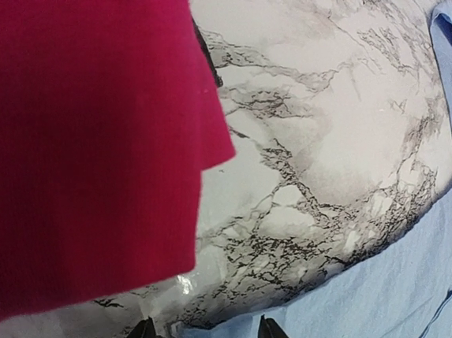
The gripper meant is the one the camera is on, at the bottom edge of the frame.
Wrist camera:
**Give the fingertip-relative position of the cloth at column 379, row 319, gripper frame. Give it in meters.**
0.141 m to the right, 0.076 m down and 0.049 m forward.

**What is the two-direction offset between the gripper axis and the fabric at column 86, row 126 in meters?**
0.017 m to the left and 0.081 m up.

